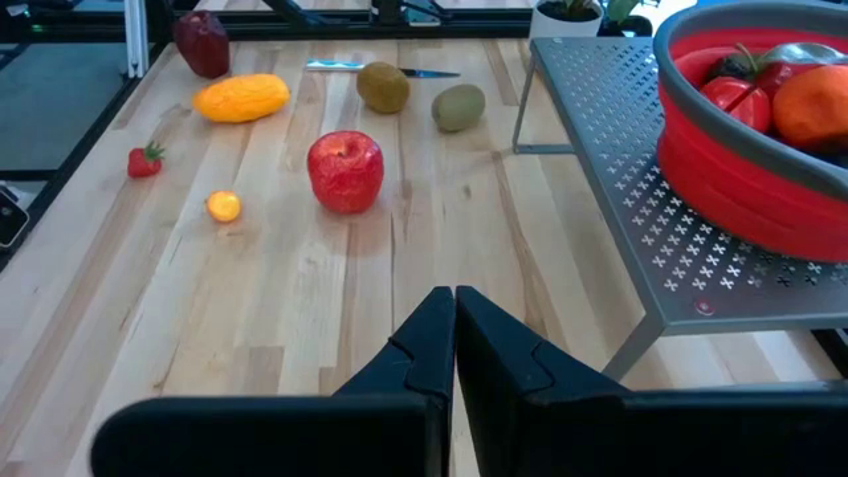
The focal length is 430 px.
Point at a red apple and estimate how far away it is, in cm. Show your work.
Location: (346, 154)
Endpoints: (345, 131), (345, 212)
Size in the image = 212 - 131 = 81 px
Actual size: about 7.8 cm
Depth = focal length * actual size / size in the image = 430 * 7.8 / 81 = 41.4 cm
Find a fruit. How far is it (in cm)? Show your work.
Location: (243, 98)
Endpoints: (194, 108), (288, 89)
Size in the image = sqrt((288 - 194)^2 + (108 - 89)^2) = 96 px
Actual size: about 11.5 cm
Depth = focal length * actual size / size in the image = 430 * 11.5 / 96 = 51.5 cm
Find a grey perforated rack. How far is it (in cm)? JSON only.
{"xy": [717, 286], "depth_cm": 23.1}
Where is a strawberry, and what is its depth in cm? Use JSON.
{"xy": [146, 158], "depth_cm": 47.7}
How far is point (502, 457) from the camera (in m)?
0.068
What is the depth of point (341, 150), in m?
0.409
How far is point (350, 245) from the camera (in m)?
0.421
